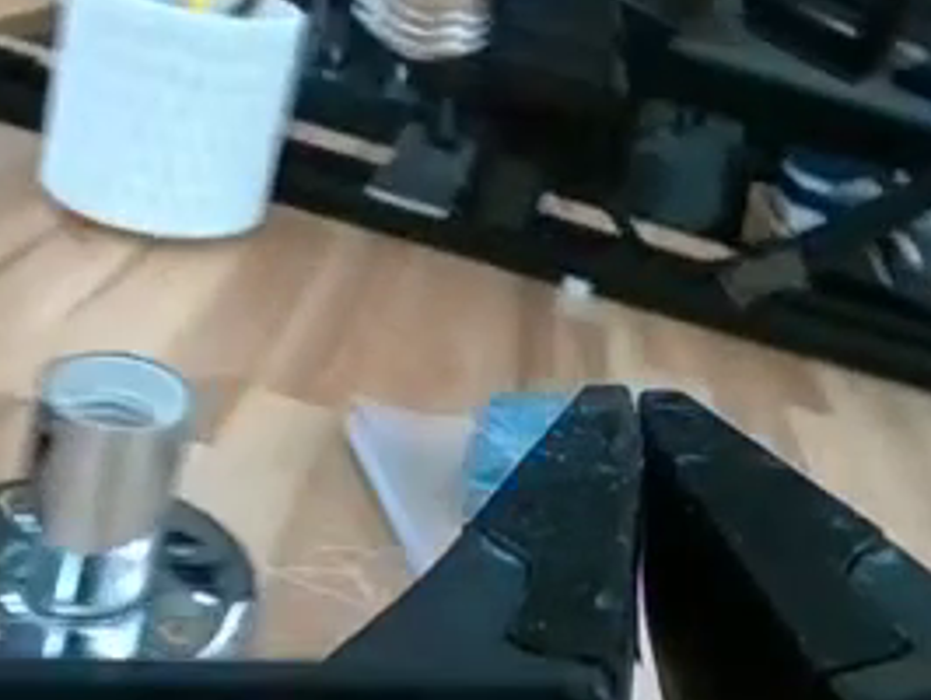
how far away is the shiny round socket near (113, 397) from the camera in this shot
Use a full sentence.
The range from the camera to the shiny round socket near (113, 397) is 29.2 centimeters.
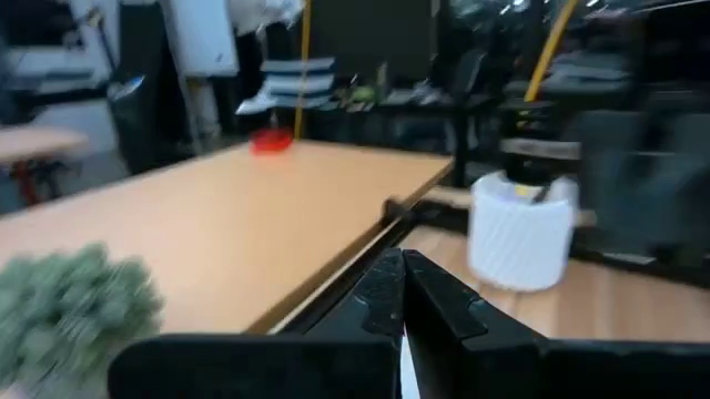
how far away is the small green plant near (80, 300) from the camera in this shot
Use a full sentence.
The range from the camera to the small green plant near (80, 300) is 28.6 centimeters.
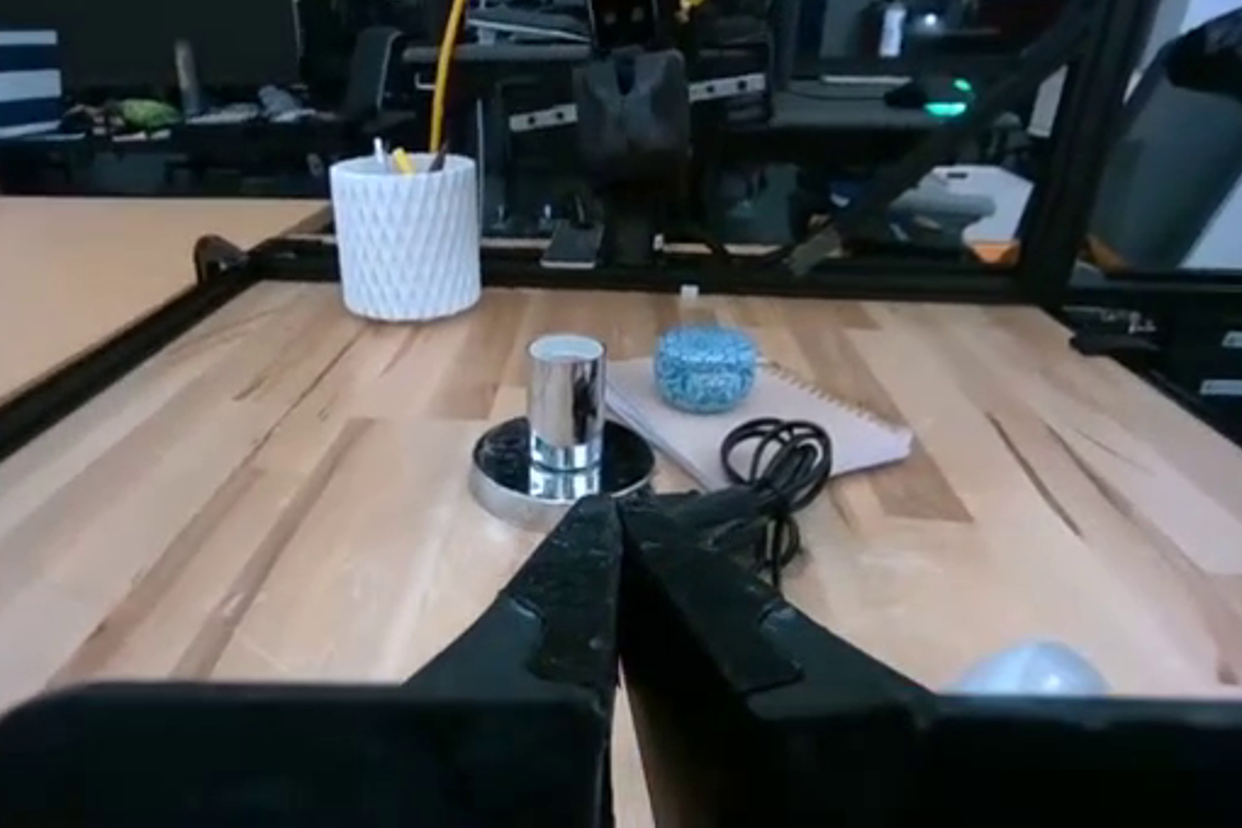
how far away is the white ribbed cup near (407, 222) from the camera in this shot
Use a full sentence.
The range from the camera to the white ribbed cup near (407, 222) is 61.1 centimeters.
